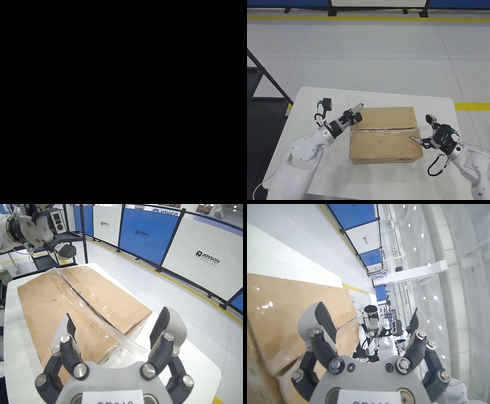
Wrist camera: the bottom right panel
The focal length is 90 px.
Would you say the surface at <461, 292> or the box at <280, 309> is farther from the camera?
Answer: The surface at <461, 292>.
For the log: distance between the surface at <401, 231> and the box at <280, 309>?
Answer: 808 cm.
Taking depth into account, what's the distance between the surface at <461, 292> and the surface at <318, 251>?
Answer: 574 cm.
